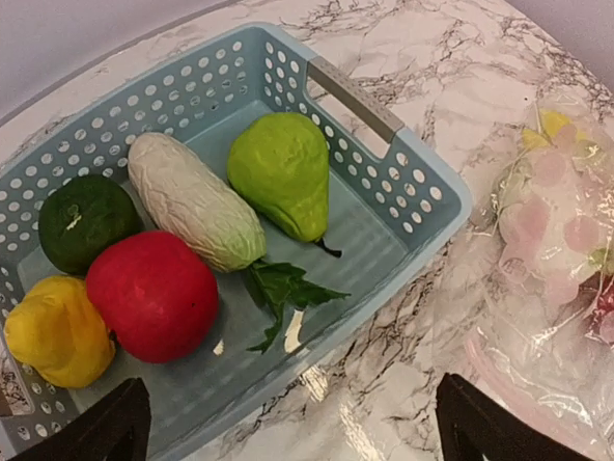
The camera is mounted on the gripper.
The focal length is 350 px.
1. If the green fruit at pixel (90, 214) were slid right in the camera's view with the gripper held still, would the two get closer?
yes
2. Starting at the middle of the photo, does the path to the green fruit at pixel (90, 214) head away from or towards the left border?
towards
